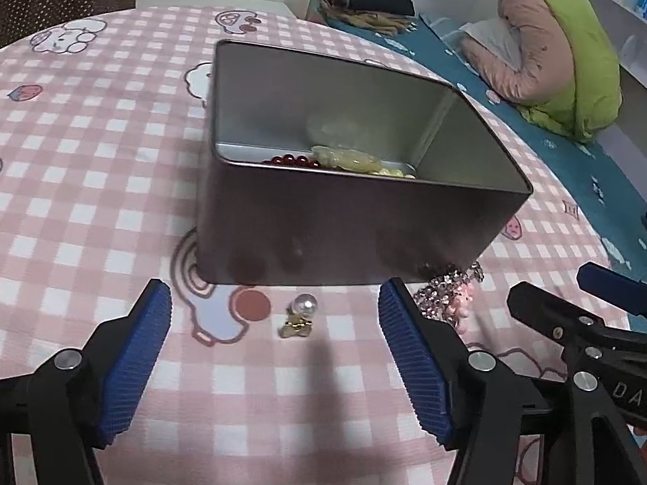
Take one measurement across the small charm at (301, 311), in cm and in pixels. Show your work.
True size ≈ 1.9 cm
Endpoints: (293, 336), (308, 293)
Size in the image = √((308 - 293)² + (336 - 293)²) = 46 px
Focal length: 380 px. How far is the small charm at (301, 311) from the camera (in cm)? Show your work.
Depth = focal length · true size / size in the image = 380 · 1.9 / 46 = 15.7 cm
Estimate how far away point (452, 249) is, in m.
0.167
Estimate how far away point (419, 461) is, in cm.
11.7
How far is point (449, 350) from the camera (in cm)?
8.0
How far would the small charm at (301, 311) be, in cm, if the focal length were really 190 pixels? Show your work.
Depth = focal length · true size / size in the image = 190 · 1.9 / 46 = 7.8 cm
